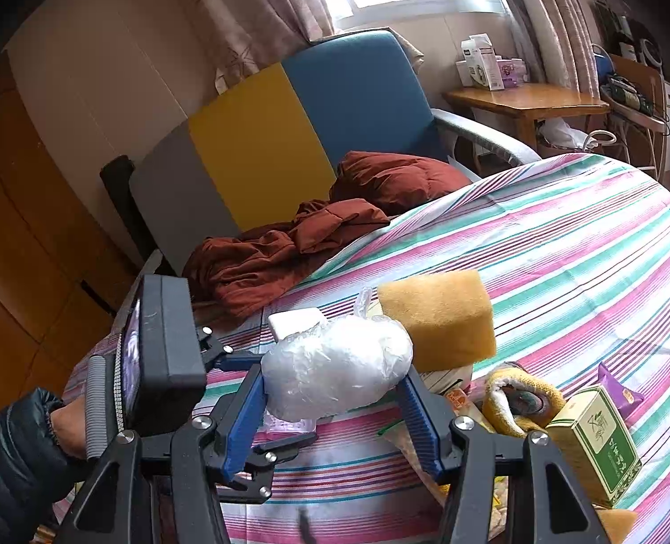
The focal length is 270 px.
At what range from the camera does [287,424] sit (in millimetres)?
195

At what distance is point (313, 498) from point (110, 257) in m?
1.59

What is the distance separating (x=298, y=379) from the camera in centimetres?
10.3

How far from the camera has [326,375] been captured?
102 millimetres

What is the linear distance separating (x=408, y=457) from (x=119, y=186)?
1357 millimetres

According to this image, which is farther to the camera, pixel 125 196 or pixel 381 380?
pixel 125 196

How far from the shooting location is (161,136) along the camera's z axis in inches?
37.03

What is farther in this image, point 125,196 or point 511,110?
point 125,196

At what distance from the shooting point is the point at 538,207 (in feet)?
0.97

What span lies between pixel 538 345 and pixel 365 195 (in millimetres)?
445

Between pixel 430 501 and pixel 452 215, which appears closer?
pixel 430 501

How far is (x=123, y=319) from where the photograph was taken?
676 mm

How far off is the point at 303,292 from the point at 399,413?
0.20m

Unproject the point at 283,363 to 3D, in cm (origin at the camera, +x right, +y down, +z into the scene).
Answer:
(-2.1, 3.7, 10.6)

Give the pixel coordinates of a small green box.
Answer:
(595, 443)

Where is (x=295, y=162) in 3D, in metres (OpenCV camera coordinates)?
(-0.124, -0.350, 0.818)

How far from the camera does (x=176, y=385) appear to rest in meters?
0.09

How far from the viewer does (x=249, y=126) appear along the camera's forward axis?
76.5 cm
